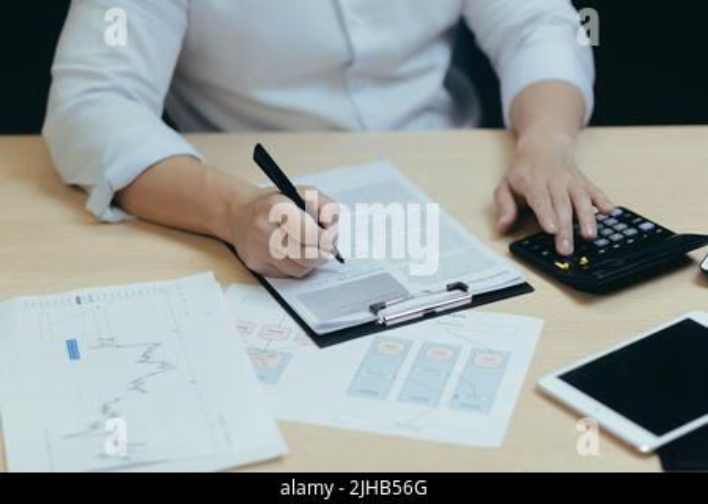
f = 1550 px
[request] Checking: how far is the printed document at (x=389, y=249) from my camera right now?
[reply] 146 centimetres
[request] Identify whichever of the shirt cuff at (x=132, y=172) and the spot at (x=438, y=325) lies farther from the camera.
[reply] the shirt cuff at (x=132, y=172)
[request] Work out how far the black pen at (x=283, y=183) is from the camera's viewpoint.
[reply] 144 centimetres
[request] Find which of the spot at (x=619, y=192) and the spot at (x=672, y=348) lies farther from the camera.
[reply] the spot at (x=619, y=192)
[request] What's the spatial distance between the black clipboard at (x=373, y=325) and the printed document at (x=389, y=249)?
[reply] 13 centimetres
